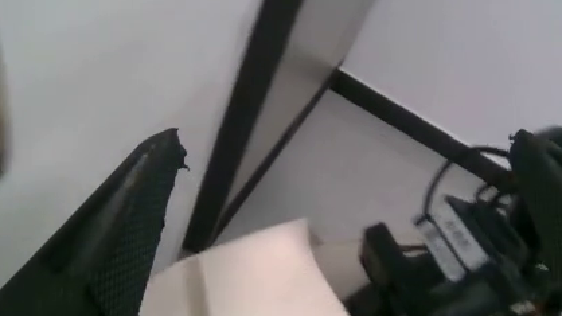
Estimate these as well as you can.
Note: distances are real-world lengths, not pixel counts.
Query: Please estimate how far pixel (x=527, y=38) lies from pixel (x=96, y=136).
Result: 133.0 cm
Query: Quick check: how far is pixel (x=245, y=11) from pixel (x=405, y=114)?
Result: 125.8 cm
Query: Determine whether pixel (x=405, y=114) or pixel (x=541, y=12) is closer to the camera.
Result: Pixel (x=541, y=12)
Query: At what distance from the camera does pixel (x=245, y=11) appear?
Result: 39.4 cm
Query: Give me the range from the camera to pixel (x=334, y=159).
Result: 142.5 cm
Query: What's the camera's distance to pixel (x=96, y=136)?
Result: 29.6 cm
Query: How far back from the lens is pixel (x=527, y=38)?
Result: 124.9 cm
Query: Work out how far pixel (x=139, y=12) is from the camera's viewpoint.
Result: 29.3 cm
